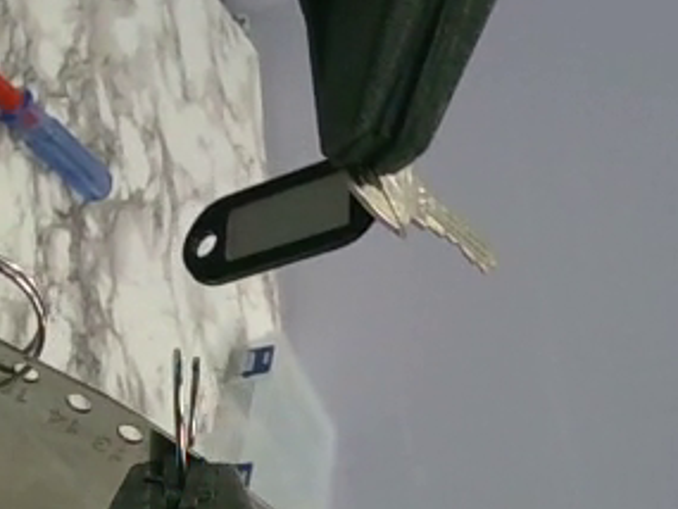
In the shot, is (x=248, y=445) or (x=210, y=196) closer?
(x=248, y=445)

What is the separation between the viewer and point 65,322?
0.541 meters

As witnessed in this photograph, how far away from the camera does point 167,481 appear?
12.5 centimetres

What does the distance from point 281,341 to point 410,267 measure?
0.547 feet

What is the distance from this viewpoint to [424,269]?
861 millimetres

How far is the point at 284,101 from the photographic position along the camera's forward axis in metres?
0.997

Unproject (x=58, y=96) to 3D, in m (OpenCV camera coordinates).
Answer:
(-0.181, -0.102, 0.599)

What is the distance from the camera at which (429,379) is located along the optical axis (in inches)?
32.20

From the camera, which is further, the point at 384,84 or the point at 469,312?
the point at 469,312

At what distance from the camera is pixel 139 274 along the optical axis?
644mm

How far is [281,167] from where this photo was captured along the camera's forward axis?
0.961 meters

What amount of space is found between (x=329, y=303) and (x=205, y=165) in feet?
0.590

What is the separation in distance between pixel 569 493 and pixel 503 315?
162 mm

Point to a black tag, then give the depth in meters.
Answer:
(281, 227), 0.191 meters

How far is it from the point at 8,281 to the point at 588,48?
1.948ft

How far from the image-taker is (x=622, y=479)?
28.77 inches

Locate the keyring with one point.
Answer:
(39,336)

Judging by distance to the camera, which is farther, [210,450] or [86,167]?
[210,450]

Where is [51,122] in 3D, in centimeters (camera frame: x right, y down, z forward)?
(-17.0, -7.8, 54.6)
